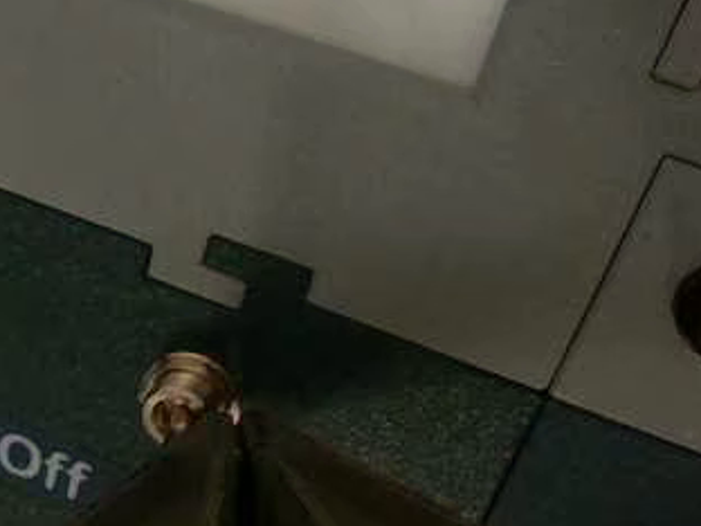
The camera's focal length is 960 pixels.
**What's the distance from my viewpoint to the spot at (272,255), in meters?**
0.15 metres

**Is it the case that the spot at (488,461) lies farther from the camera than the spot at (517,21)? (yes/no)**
yes

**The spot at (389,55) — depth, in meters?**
0.13 metres

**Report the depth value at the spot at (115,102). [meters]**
0.14 metres

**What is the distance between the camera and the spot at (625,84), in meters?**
0.13 metres

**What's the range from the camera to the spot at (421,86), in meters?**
0.13 metres

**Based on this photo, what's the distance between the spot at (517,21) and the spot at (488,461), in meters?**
0.07 metres

